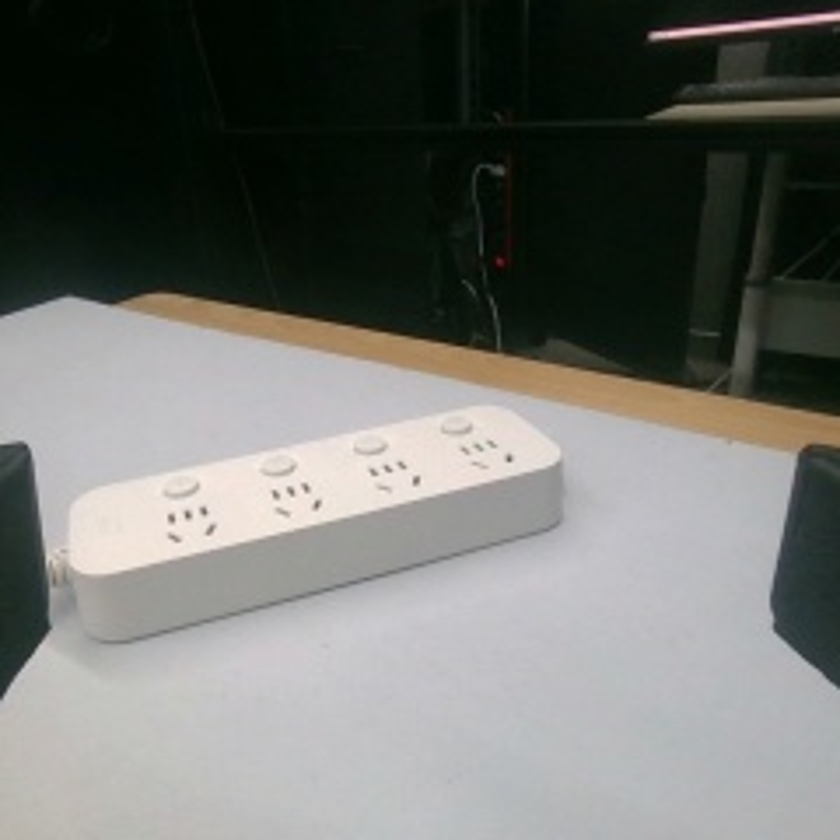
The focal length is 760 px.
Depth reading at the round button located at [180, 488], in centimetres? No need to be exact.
32 centimeters
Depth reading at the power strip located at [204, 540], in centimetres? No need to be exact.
28 centimeters
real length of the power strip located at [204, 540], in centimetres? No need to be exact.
20 centimeters
